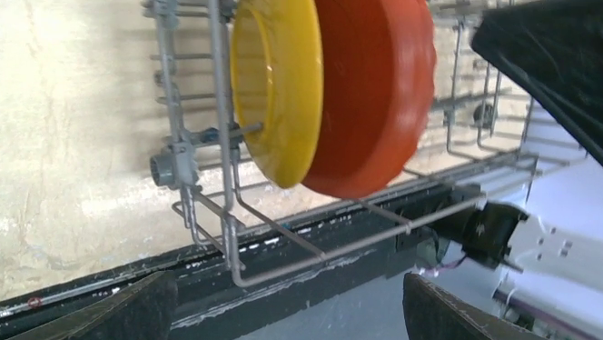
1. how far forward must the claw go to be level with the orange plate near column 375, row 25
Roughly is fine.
14 centimeters.
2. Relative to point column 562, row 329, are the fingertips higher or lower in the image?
Higher.
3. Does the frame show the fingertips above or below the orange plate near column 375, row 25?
Below.
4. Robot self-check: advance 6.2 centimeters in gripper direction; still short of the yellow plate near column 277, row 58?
Yep.
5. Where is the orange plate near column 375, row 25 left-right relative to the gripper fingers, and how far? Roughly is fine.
Right 4 centimeters.
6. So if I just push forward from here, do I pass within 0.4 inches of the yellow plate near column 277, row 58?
Nope.
